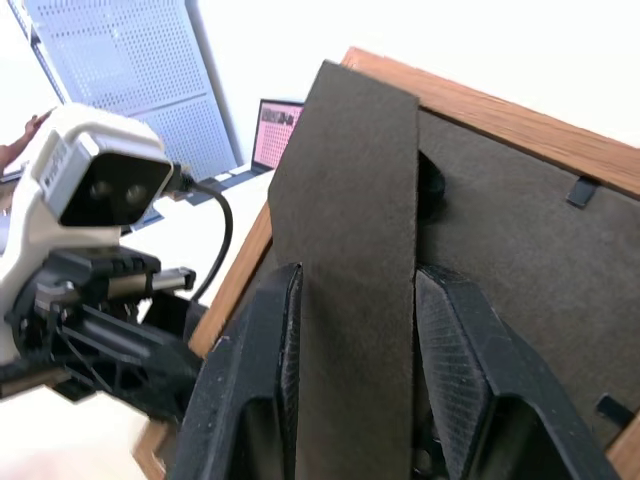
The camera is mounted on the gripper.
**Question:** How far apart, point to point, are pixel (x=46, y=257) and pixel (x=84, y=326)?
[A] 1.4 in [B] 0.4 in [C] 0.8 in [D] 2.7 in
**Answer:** A

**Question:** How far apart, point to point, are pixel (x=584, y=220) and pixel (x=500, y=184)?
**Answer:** 0.8 in

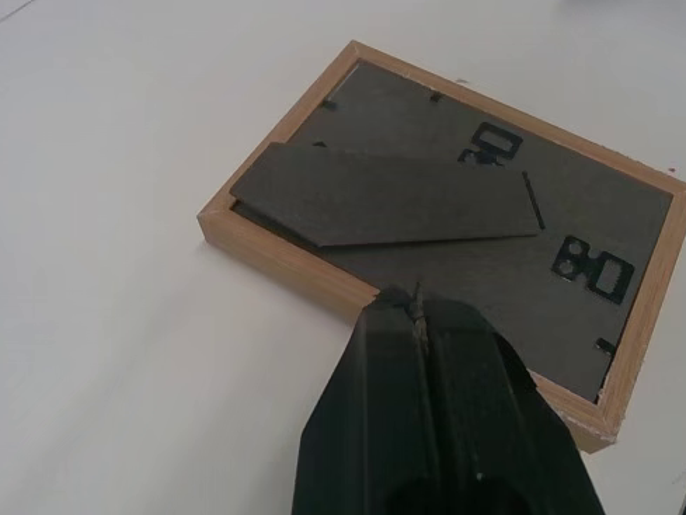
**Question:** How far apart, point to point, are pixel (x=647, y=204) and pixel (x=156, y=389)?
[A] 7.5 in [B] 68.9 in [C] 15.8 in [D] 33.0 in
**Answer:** A

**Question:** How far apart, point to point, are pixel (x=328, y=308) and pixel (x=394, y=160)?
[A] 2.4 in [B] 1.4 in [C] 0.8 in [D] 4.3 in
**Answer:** A

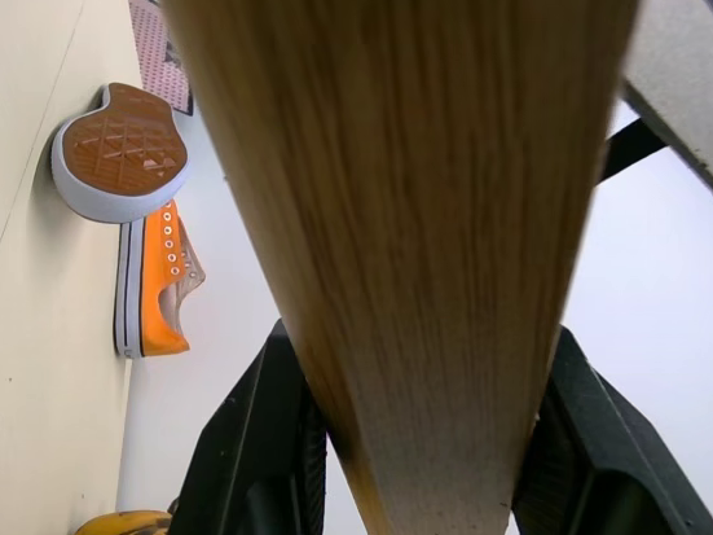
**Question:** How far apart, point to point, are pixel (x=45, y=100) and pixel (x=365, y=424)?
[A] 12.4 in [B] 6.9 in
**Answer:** A

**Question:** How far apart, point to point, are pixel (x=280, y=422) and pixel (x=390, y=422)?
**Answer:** 0.5 in

